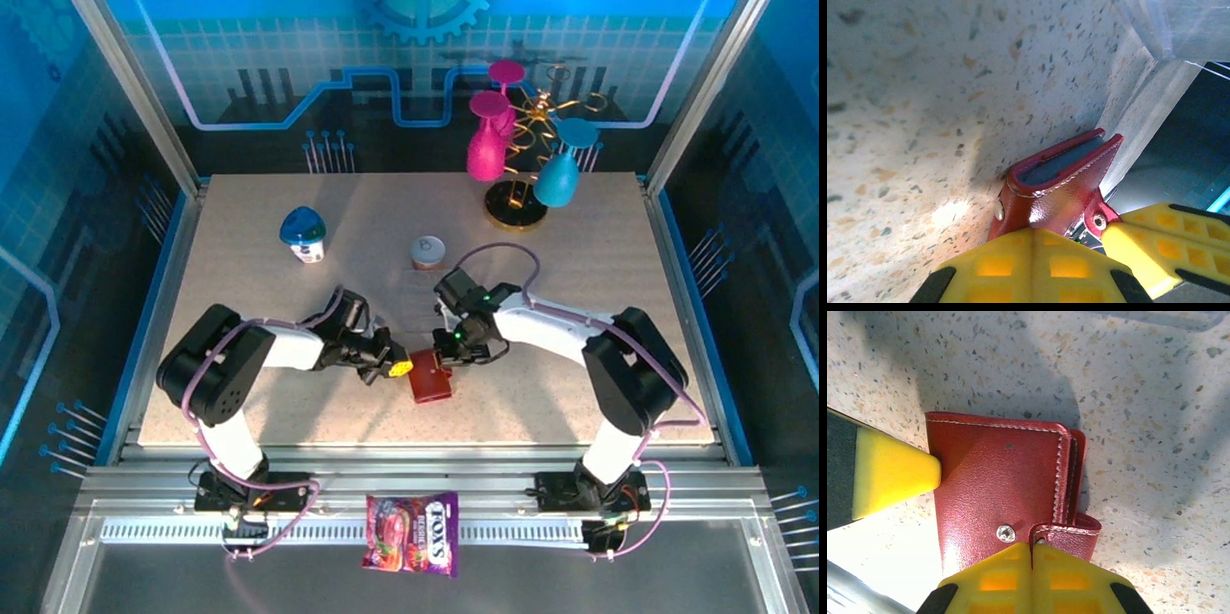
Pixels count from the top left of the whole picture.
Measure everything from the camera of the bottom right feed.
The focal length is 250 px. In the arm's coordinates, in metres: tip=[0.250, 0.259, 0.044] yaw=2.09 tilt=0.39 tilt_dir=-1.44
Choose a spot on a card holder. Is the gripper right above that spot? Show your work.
Card holder: at (1002, 481)
Going straight down, the gripper lands at: (1044, 536)
Offset right in the image ~ -0.020 m
Offset up in the image ~ 0.022 m
Image right, in the arm's axes = (cos(yaw), sin(yaw)) = (cos(2.09), sin(2.09)) = (-0.496, 0.868)
Image up, in the arm's axes = (-sin(yaw), cos(yaw)) = (-0.868, -0.496)
Move = offset right * image right + offset up * image up = -0.020 * (-0.496, 0.868) + 0.022 * (-0.868, -0.496) = (-0.009, -0.028) m
New position = tip + move = (0.250, 0.259) + (-0.009, -0.028) = (0.241, 0.231) m
Length of the move = sqrt((-0.009)**2 + (-0.028)**2) = 0.029 m
Lined up (within 0.02 m)? 0.029 >= 0.02, so no
